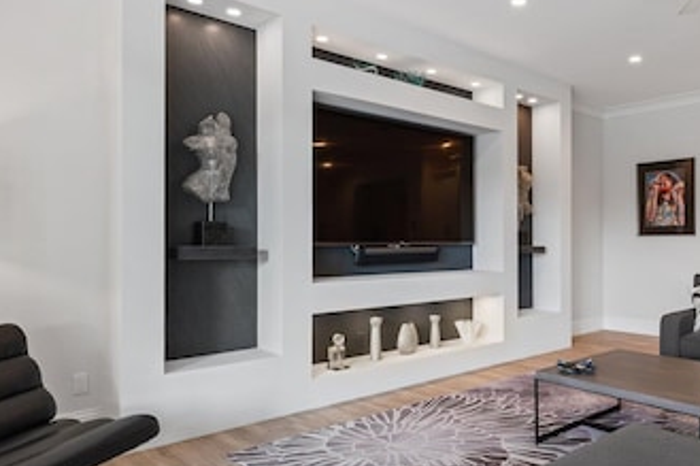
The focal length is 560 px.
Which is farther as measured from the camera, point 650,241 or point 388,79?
point 650,241

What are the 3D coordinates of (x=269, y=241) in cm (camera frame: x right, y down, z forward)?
(-48, 6, 387)

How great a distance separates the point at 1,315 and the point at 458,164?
348cm

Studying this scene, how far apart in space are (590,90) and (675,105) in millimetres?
1140

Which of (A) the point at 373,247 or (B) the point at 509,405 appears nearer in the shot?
(B) the point at 509,405

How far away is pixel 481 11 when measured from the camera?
400 centimetres

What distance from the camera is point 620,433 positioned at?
5.84 ft

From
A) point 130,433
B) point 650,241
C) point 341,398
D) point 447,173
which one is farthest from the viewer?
point 650,241

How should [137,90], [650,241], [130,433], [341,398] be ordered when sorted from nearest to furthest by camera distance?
[130,433], [137,90], [341,398], [650,241]

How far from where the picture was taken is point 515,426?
3235 mm

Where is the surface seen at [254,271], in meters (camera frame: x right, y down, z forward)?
(-0.60, 0.27, 3.99)

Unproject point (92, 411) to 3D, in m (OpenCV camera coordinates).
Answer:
(-1.42, 1.04, 3.55)

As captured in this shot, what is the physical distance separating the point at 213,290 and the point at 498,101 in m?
3.00

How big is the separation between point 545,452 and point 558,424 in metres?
0.43

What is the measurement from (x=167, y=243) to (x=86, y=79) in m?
1.03

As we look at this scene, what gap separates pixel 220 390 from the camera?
3531 millimetres

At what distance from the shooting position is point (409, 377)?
434 centimetres

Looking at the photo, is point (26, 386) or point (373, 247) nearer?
point (26, 386)

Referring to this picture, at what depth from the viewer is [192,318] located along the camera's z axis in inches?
148

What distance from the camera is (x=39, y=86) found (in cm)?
351

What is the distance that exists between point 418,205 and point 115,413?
2.68 meters

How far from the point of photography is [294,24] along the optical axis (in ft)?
12.7

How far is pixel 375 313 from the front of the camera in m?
4.74
